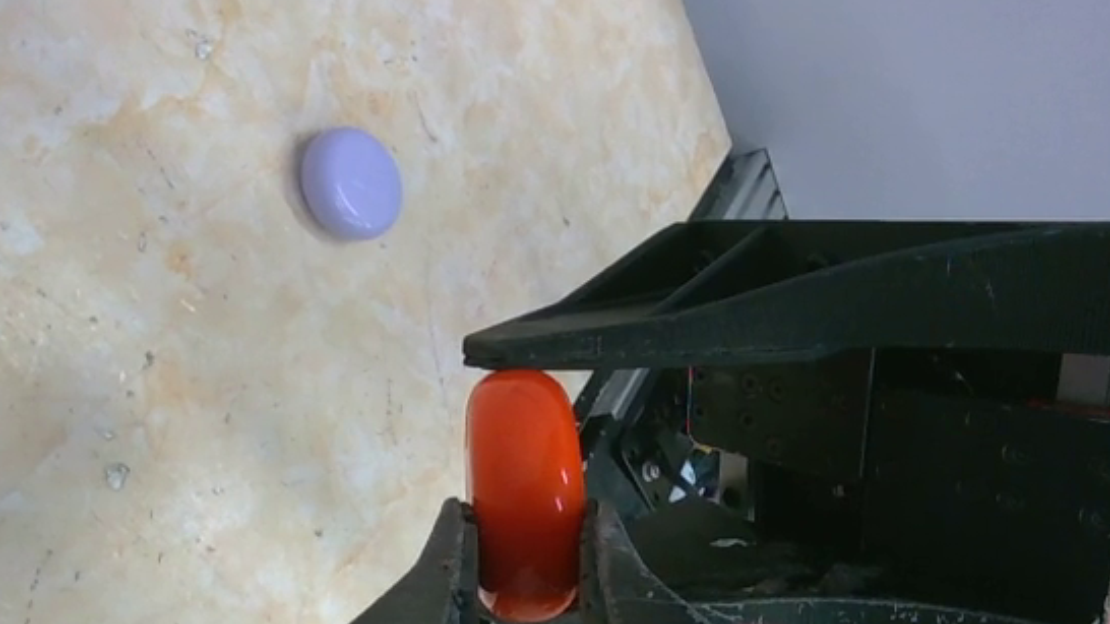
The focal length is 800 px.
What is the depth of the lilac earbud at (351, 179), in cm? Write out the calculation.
Actual size ≈ 4.7 cm
Endpoints: (351, 129), (351, 238)
Size in pixels = 238 - 129 = 109 px
Depth = focal length · actual size / size in pixels = 800 · 4.7 / 109 = 34.5 cm
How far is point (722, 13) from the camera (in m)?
0.688
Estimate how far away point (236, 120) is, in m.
0.322
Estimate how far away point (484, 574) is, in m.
0.133
